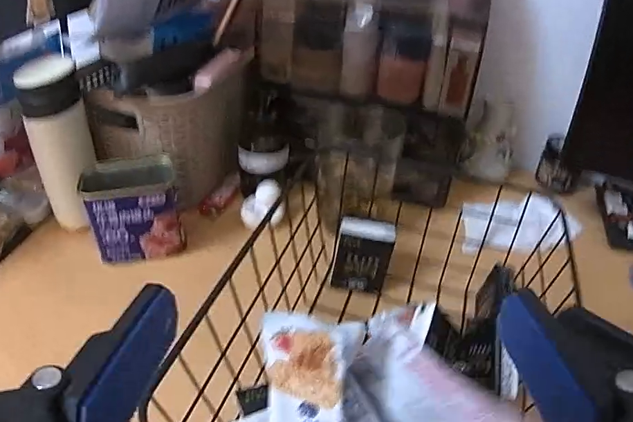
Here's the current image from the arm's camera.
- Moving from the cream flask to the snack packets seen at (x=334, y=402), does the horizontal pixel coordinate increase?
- yes
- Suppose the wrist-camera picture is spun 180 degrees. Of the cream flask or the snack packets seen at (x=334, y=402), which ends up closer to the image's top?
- the snack packets
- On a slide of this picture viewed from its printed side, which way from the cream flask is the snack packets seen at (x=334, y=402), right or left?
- right
